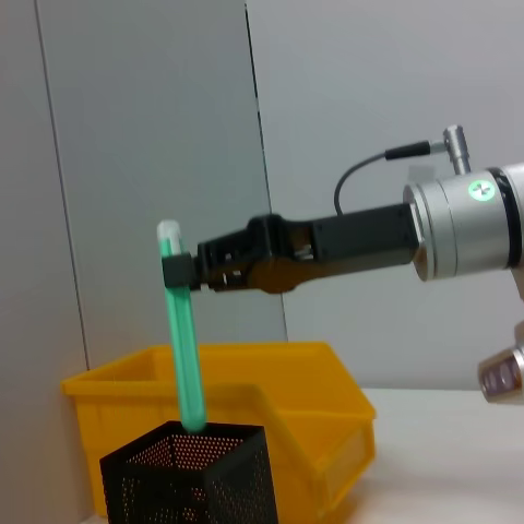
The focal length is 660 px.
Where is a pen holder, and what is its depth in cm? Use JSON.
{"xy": [176, 475], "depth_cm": 34.6}
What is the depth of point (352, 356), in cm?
87.3
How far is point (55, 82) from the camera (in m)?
0.579
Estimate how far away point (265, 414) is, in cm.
45.4
